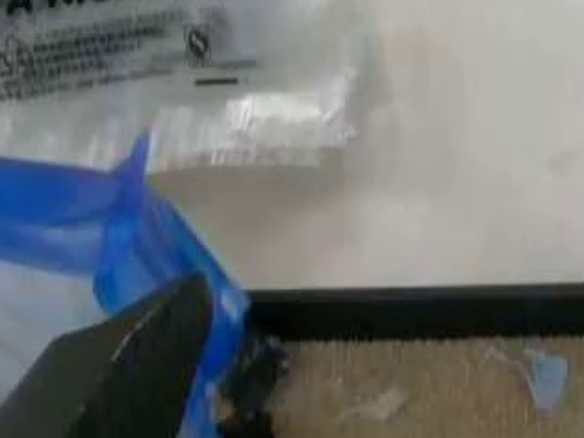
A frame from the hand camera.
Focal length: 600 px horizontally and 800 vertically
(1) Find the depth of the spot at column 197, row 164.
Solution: Around 452 mm.
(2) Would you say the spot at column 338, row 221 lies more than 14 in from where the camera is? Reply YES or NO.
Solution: YES.
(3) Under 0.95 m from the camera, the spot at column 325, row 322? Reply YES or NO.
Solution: YES.
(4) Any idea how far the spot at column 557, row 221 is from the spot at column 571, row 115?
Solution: Estimated: 82 mm.
